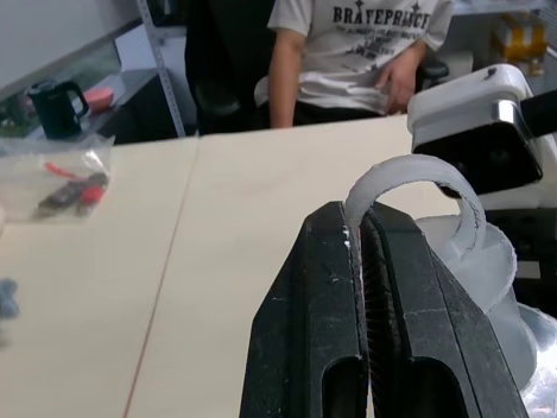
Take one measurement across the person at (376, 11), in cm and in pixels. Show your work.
Physical span ≈ 45.6 cm
Opposite edges: (272, 11), (453, 11)
Span in pixels = 453 - 272 = 181 px
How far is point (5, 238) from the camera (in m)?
0.53
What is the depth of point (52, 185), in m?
0.59
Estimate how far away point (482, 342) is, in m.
0.06
